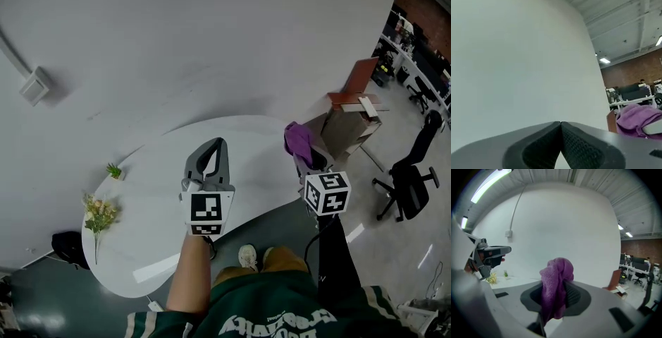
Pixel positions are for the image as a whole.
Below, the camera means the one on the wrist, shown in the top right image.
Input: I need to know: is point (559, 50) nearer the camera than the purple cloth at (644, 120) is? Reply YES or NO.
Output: NO.
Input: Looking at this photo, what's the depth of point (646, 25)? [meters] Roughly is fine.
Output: 2.09 m.
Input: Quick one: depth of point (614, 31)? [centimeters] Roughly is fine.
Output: 243 cm.
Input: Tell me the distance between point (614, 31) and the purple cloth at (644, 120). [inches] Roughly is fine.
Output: 124 in.
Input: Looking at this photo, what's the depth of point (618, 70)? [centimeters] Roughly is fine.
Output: 486 cm.
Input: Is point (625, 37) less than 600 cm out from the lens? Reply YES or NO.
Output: YES.
